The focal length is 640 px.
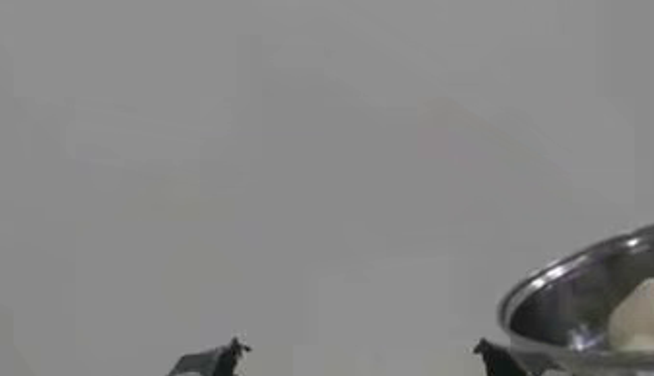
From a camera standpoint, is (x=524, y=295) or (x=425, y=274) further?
(x=425, y=274)

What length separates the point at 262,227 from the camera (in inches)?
26.28

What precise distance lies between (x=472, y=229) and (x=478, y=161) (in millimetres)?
73

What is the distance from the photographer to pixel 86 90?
0.644 m

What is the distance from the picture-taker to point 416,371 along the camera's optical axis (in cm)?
69.3

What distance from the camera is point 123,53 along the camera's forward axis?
2.117 ft

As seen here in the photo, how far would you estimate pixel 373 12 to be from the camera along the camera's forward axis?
667 millimetres

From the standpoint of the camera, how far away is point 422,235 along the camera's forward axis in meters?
0.684

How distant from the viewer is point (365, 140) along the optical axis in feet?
2.208

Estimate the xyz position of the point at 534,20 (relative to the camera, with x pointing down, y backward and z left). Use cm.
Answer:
(-17.8, -68.3, -22.1)

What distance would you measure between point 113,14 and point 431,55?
12.88 inches

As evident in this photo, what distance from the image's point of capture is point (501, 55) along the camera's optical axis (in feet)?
2.238

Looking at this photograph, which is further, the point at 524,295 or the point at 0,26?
the point at 0,26

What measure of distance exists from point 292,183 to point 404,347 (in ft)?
0.712

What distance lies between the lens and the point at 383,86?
2.203 feet

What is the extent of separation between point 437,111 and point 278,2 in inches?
7.86

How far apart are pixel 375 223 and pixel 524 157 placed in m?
0.177

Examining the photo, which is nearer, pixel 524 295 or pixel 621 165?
pixel 524 295

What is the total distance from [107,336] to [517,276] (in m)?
0.442

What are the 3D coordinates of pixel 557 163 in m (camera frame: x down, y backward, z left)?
(-0.026, -0.694, -0.251)

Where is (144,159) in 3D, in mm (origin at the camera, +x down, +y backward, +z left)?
(-28, -652, 186)
